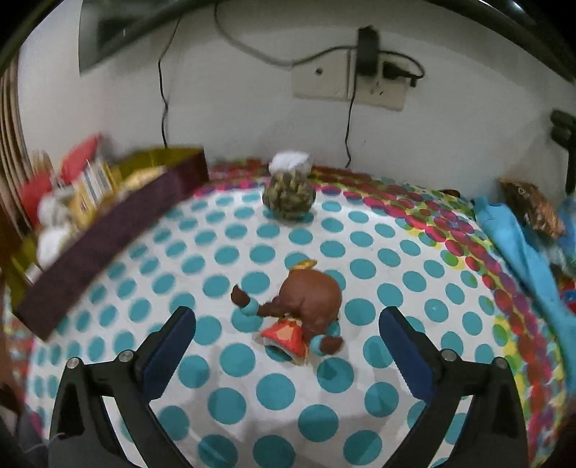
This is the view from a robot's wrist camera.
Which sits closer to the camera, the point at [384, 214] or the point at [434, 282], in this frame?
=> The point at [434, 282] is closest.
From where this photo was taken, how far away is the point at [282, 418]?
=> Close to 10.3 centimetres.
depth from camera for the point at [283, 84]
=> 28.6 centimetres.
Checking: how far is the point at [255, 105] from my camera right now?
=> It's 32.3 centimetres away.
